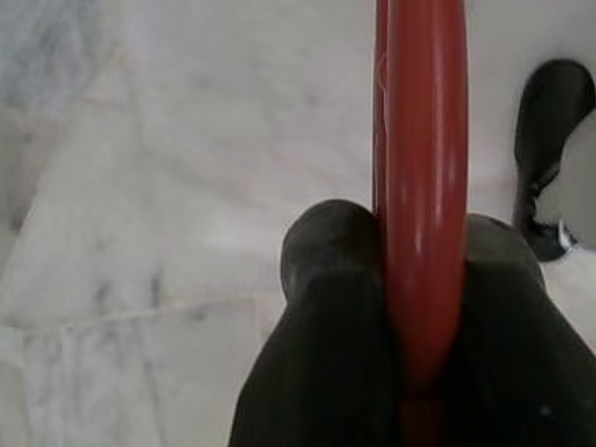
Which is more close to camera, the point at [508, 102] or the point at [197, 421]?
The point at [508, 102].
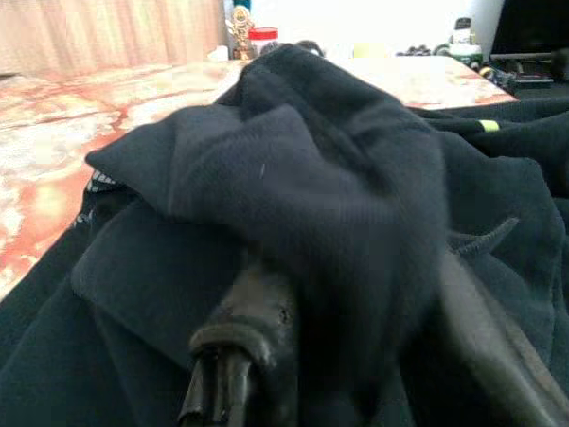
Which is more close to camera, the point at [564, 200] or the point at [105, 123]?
The point at [564, 200].
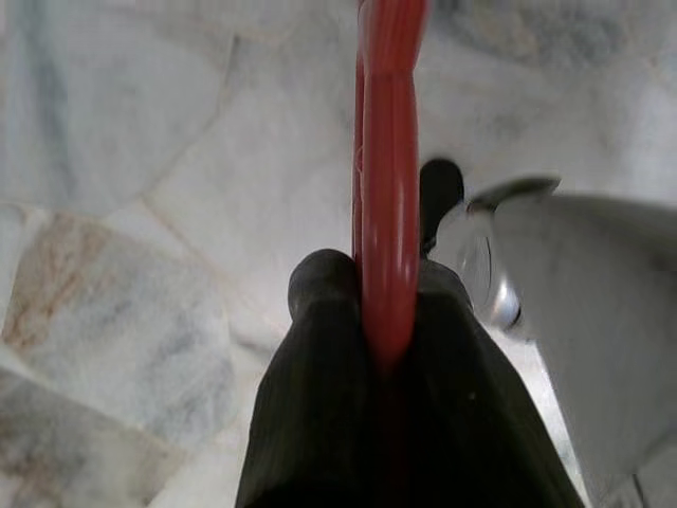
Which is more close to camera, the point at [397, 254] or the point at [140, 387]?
The point at [397, 254].
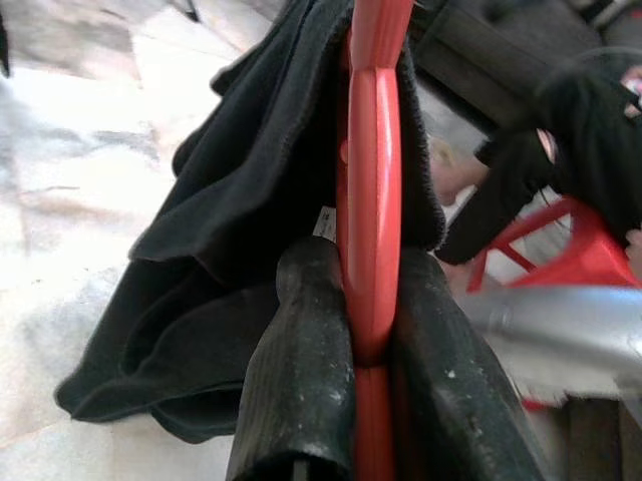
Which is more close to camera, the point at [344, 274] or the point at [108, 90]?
The point at [344, 274].
